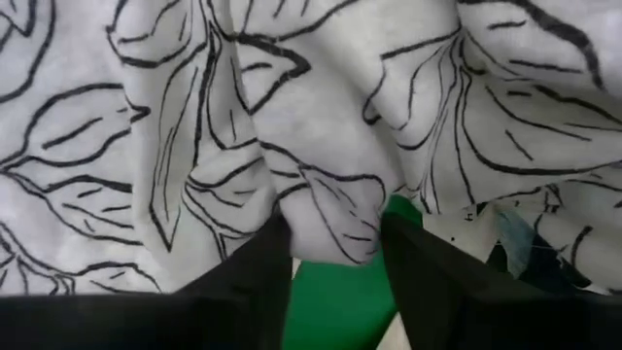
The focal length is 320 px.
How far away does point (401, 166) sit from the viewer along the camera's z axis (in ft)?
0.30

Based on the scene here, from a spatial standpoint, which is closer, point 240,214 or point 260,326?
point 260,326

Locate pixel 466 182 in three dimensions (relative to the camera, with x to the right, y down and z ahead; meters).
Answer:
(0.046, 0.002, 0.092)

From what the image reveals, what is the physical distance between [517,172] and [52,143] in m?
0.13

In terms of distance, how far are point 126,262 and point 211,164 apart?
1.81 inches

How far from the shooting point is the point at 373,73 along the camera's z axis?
0.08 meters

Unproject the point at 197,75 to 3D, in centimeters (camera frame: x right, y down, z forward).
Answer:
(-3.2, -2.8, 8.8)

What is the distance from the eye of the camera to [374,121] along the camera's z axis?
84 mm

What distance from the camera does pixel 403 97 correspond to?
0.08 m

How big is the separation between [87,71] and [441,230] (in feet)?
0.51

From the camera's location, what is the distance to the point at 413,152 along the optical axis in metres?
0.09

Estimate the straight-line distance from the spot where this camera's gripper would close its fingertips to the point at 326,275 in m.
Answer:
0.06

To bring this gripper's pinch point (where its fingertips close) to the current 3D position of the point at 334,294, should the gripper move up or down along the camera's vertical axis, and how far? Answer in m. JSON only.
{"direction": "down", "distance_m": 0.045}

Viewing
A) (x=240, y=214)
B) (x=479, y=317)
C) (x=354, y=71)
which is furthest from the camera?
(x=240, y=214)

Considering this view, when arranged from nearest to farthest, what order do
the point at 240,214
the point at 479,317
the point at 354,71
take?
the point at 479,317 < the point at 354,71 < the point at 240,214

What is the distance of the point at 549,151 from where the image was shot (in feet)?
0.26

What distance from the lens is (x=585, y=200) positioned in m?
0.09

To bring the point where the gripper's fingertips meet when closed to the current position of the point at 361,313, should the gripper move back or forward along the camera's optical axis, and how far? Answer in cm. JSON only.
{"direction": "forward", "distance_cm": 7.4}

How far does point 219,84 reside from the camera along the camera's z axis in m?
0.09

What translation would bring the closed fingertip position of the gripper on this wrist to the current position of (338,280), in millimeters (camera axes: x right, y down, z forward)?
(5, 36, 56)

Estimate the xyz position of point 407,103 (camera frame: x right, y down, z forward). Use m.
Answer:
(0.025, -0.019, 0.081)

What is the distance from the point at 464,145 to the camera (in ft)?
0.29

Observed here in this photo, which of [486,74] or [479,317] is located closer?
[479,317]

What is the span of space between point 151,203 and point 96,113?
30 mm

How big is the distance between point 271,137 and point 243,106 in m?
0.01

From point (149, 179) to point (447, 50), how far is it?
90 millimetres

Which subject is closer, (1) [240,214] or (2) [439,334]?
(2) [439,334]
